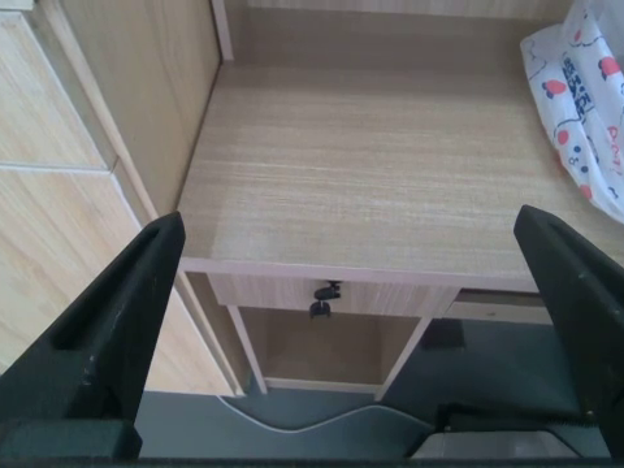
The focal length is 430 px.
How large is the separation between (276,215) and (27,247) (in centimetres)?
25.3

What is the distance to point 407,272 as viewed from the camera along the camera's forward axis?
406 millimetres

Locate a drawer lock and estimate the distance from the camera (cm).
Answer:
(325, 299), 44.5 cm

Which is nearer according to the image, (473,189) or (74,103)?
(74,103)

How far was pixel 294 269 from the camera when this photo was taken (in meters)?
0.410

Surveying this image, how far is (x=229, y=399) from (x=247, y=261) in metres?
0.668

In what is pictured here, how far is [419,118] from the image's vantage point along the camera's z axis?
0.523m

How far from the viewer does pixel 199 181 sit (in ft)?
1.503

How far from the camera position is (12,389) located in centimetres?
7.1

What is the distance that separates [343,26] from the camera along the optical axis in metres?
0.627

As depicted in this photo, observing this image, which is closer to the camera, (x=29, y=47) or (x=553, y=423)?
(x=29, y=47)

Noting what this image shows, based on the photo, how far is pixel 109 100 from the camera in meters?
0.302

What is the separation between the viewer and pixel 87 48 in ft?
0.887

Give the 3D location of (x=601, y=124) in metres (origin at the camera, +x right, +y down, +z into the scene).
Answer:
(0.296, -0.113, 0.445)

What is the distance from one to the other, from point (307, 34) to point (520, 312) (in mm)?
464

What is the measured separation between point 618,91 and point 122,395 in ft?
1.684

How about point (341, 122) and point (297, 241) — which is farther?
point (341, 122)

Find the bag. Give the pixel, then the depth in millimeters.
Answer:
(601, 105), 447 millimeters

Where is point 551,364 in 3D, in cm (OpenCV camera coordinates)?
(57.5, 31.4, 103.2)
